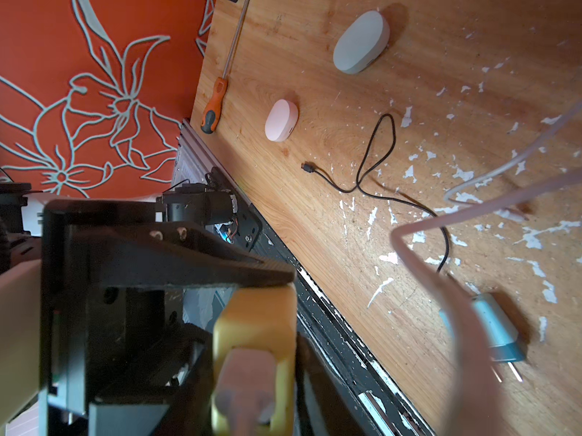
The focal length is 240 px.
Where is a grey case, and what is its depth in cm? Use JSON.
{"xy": [361, 40], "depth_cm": 26.9}
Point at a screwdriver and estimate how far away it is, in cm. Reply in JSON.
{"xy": [219, 99], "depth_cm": 51.3}
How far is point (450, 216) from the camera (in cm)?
23.6
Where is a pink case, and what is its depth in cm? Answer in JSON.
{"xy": [280, 120], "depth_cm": 36.6}
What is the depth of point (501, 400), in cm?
21.4
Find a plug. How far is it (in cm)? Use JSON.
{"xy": [248, 389], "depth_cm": 6.4}
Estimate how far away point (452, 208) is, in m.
0.234
